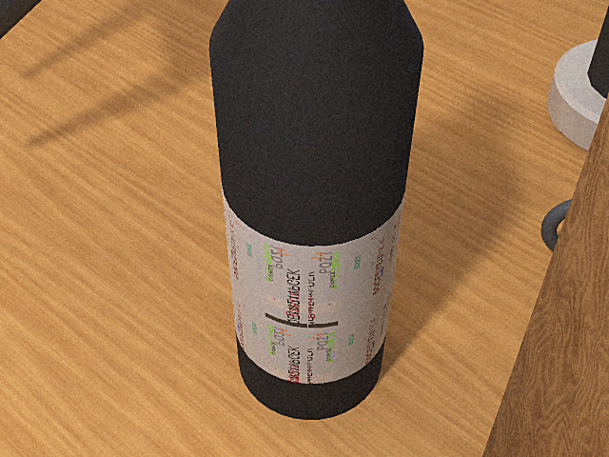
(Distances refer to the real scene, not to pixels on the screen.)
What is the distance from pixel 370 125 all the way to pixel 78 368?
276mm

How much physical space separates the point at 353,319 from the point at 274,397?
0.087 m

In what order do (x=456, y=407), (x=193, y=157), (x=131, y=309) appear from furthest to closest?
(x=193, y=157) > (x=131, y=309) > (x=456, y=407)

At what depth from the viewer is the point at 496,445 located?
40.3 centimetres

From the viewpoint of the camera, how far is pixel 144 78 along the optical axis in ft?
2.302

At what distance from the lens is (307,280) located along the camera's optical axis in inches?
15.61

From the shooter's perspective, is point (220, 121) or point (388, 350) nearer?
point (220, 121)

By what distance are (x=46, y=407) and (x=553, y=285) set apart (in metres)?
0.317

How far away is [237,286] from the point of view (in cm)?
43.6

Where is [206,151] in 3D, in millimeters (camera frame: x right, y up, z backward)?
(-74, 58, -644)

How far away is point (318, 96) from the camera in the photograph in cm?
31.8

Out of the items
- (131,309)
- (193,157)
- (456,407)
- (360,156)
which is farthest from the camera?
(193,157)

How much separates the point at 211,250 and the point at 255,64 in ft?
0.894

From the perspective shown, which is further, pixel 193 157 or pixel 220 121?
pixel 193 157

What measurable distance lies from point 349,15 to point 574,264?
0.119m

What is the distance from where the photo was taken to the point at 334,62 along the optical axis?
1.032ft

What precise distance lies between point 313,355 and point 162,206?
21.1 cm

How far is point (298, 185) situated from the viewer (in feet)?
1.150

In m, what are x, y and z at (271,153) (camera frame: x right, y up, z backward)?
(-0.013, 0.030, -0.341)

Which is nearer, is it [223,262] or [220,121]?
[220,121]

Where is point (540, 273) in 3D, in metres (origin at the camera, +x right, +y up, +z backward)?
(0.157, -0.030, -0.567)

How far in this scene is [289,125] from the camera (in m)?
0.327

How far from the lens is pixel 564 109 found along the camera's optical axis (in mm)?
642
